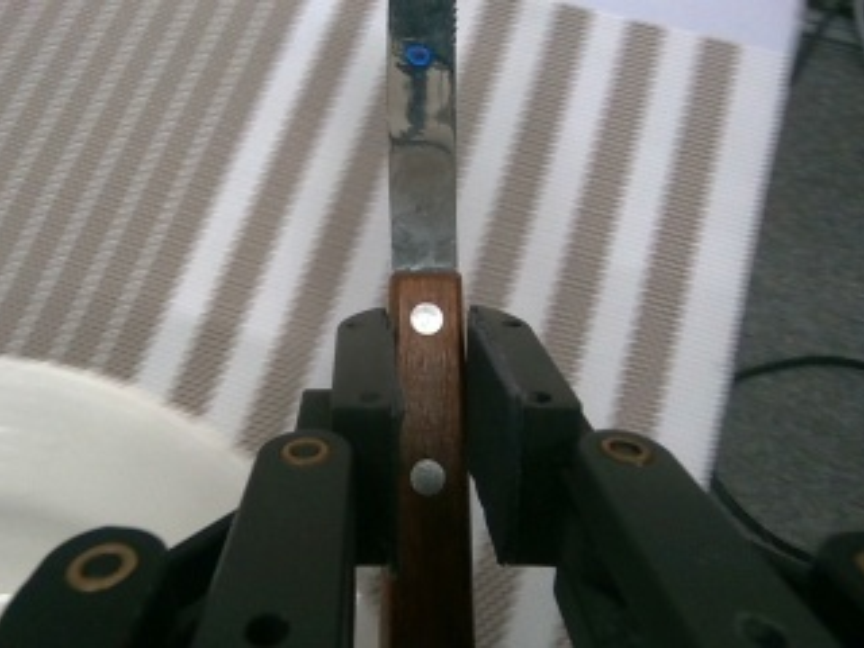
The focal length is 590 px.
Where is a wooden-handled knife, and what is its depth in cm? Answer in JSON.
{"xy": [427, 619], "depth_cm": 8.2}
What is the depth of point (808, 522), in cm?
72.7
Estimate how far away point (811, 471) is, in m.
0.741
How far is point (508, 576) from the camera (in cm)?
14.5
